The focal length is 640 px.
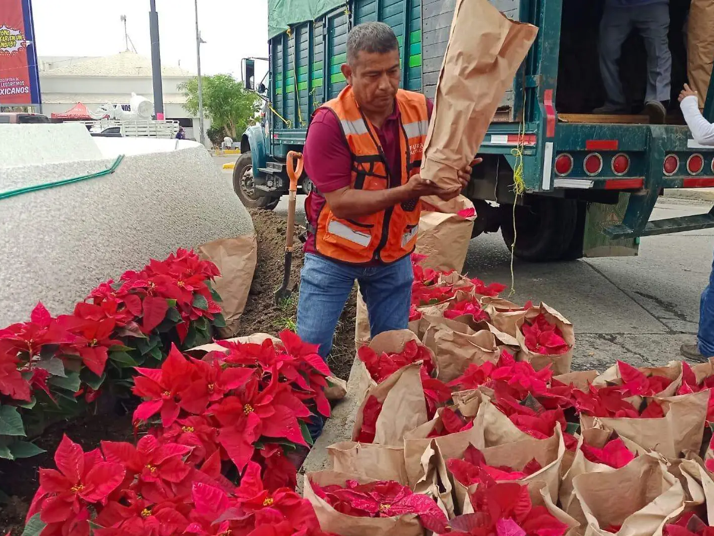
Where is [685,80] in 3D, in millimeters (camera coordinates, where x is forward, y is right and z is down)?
(5524, 2796, -1597)

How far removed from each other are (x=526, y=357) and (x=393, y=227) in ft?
2.89

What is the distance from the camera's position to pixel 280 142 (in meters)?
8.81

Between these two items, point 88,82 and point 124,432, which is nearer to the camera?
point 124,432

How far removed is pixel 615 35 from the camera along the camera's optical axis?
532 cm

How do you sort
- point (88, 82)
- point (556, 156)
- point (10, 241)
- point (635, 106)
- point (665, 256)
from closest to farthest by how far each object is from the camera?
point (10, 241), point (556, 156), point (635, 106), point (665, 256), point (88, 82)

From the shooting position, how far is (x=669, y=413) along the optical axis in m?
1.83

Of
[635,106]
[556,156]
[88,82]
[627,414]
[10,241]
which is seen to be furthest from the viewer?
[88,82]

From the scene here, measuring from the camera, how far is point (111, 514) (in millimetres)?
1453

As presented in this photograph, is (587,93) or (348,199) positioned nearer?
(348,199)

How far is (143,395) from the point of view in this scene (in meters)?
1.88

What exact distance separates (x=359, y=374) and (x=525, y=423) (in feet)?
2.10

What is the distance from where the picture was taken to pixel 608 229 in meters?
4.92

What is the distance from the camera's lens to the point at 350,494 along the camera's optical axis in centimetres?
142

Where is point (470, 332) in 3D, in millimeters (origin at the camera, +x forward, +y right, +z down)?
(2779, 492, 282)

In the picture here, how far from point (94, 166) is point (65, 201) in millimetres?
348

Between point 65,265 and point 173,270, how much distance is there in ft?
1.48

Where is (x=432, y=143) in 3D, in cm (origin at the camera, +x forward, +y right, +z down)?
(203, 24, -39)

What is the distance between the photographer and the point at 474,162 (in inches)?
90.6

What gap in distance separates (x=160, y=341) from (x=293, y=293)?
1.86m

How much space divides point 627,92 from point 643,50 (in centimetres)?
37

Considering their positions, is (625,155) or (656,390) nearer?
(656,390)

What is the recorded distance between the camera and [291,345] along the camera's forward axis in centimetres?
210
